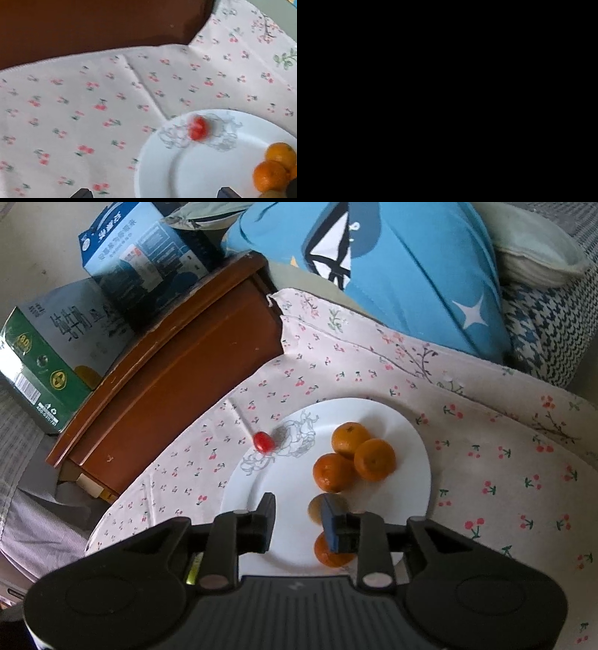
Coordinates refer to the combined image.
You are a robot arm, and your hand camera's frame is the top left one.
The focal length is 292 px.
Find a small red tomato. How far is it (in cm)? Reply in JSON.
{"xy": [198, 127], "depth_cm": 30.9}
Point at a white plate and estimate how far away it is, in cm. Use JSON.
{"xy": [195, 185], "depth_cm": 27.0}
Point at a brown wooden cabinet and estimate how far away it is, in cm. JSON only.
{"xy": [55, 10], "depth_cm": 33.1}
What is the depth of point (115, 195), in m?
0.257
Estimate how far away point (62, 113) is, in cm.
31.6
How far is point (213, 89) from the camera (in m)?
0.390
